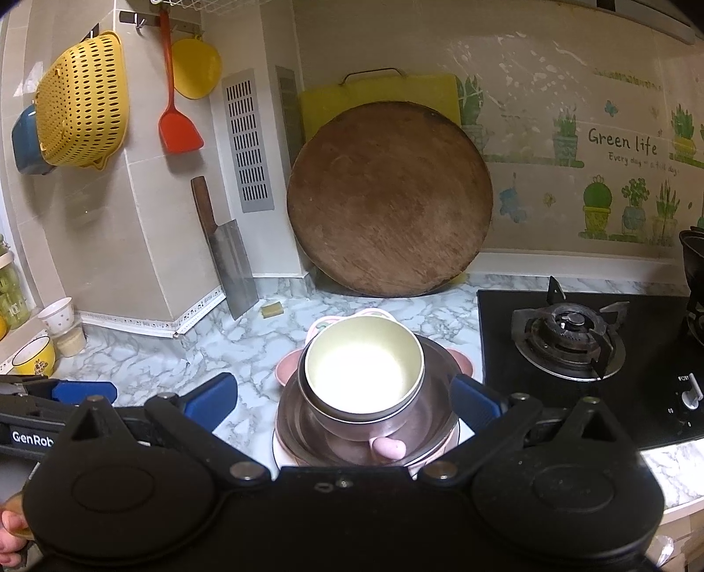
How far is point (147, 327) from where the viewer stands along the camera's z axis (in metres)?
0.55

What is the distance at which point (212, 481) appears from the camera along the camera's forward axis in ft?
0.17

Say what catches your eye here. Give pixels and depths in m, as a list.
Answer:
- round wooden chopping board [390,200]: 0.553 m
- cream-lined metal bowl [364,363]: 0.322 m

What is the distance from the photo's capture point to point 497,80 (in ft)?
1.62

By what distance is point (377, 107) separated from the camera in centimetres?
47.1

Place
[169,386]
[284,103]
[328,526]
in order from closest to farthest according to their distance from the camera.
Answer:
[328,526] < [169,386] < [284,103]

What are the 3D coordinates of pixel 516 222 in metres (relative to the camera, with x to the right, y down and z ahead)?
(0.367, -0.164, 0.625)

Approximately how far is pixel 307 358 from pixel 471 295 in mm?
435

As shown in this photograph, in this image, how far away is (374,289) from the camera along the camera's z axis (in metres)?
0.65

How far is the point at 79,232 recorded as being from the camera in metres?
0.50

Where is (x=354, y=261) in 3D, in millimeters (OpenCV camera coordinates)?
(18, -72, 627)

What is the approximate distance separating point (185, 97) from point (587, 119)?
2.619 ft

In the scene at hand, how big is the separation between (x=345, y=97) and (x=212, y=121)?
0.895 feet

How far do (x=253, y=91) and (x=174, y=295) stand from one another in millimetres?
405

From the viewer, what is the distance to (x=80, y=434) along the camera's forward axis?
0.06 metres

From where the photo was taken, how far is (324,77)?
1.917 ft

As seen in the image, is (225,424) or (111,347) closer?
(225,424)

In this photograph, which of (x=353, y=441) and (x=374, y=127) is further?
(x=374, y=127)
